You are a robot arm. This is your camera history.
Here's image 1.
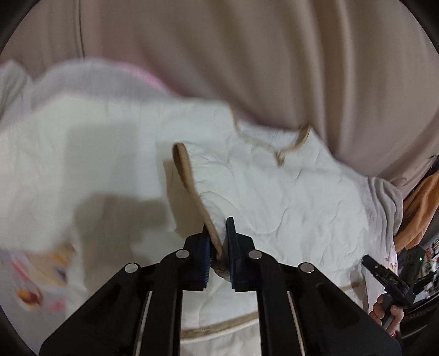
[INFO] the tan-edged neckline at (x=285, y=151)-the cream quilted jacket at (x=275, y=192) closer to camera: The cream quilted jacket
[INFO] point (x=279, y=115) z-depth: 254mm
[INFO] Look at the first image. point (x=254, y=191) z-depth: 220mm
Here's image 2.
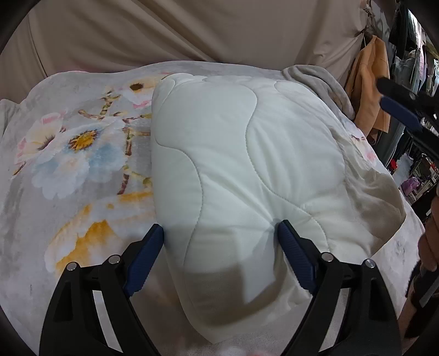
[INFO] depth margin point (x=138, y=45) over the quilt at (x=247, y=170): 234mm
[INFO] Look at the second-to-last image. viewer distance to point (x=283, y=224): 214mm
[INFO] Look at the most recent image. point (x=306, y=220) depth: 114mm
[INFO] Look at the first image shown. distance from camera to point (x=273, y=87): 209mm
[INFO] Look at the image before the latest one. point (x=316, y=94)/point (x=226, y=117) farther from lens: Point (x=226, y=117)
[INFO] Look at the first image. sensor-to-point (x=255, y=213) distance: 208mm
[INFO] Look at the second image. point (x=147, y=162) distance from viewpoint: 236mm
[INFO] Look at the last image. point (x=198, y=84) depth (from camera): 166mm
